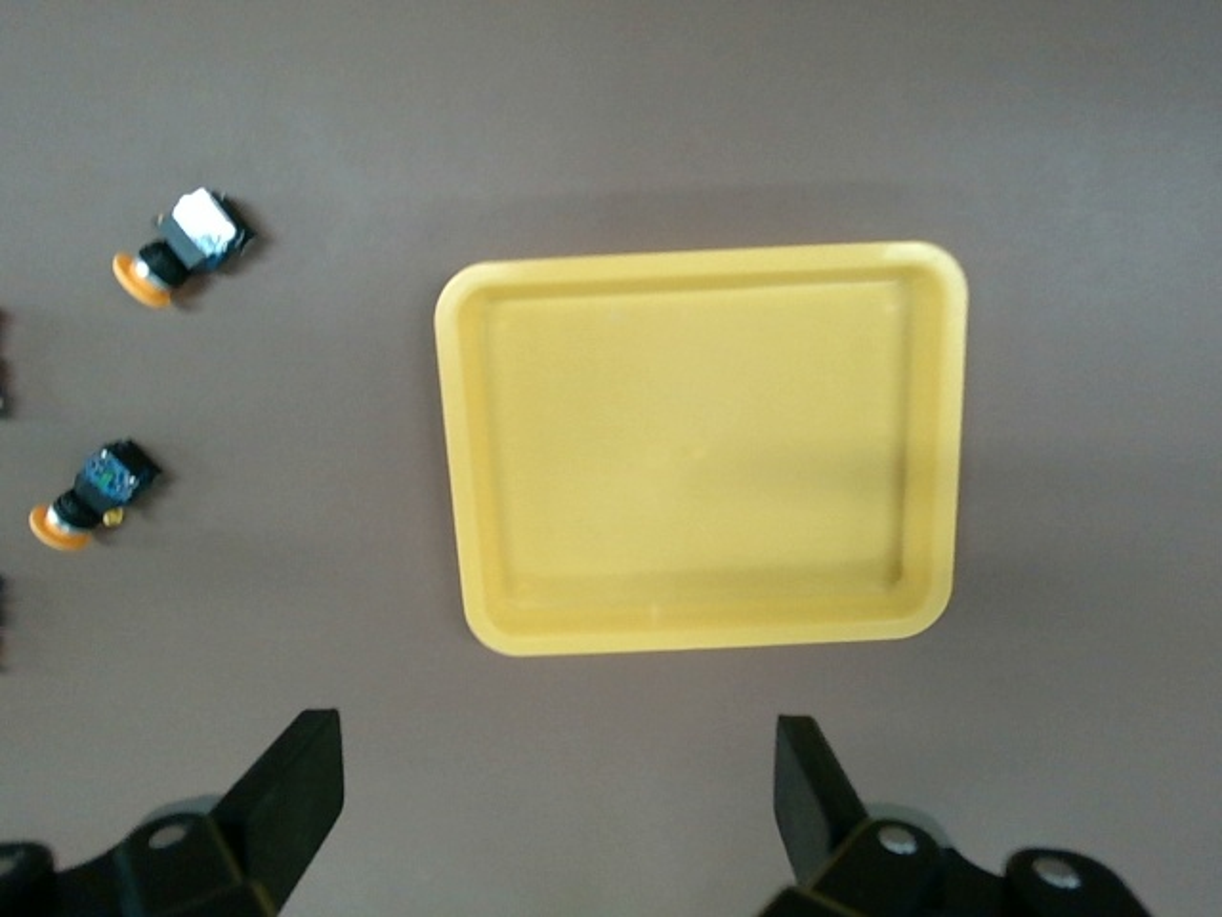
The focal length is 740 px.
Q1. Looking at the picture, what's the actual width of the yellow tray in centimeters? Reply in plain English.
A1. The yellow tray measures 33.3 cm across.

